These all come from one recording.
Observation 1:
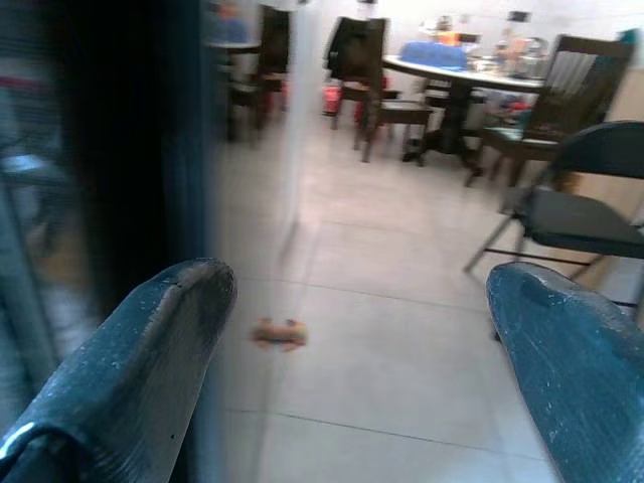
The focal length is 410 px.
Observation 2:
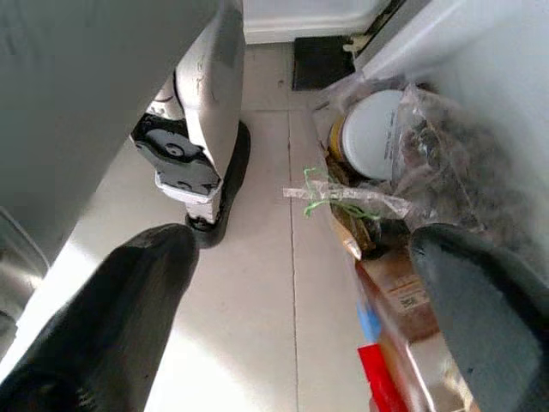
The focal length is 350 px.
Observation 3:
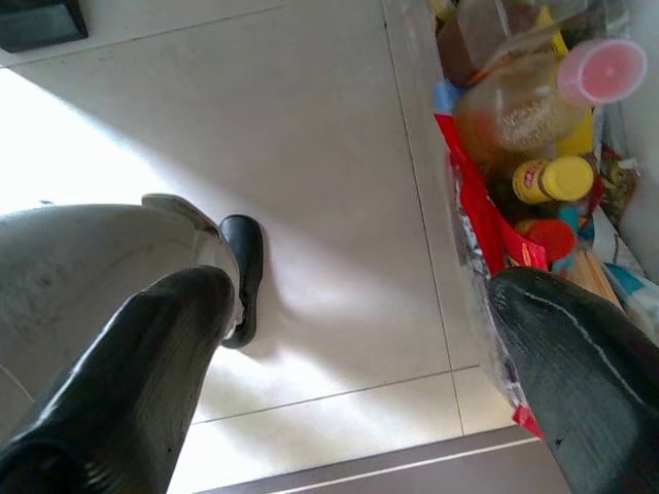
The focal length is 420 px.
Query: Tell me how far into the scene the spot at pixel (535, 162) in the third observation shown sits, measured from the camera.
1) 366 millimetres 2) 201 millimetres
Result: 1
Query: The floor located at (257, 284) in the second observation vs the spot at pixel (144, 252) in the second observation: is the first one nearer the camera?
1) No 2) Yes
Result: 1
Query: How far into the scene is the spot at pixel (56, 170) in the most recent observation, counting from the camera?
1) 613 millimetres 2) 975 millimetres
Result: 1
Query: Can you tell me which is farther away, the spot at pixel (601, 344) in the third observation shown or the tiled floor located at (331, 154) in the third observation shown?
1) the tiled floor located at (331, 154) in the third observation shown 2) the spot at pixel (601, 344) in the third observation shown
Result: 1
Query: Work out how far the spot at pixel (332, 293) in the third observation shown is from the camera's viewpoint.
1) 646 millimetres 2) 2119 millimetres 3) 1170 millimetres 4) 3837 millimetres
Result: 1
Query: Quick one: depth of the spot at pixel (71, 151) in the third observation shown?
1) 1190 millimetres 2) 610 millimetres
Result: 2
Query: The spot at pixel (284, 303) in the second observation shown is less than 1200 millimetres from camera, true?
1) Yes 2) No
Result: 1
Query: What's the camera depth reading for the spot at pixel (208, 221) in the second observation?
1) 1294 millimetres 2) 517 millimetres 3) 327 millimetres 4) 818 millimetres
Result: 2
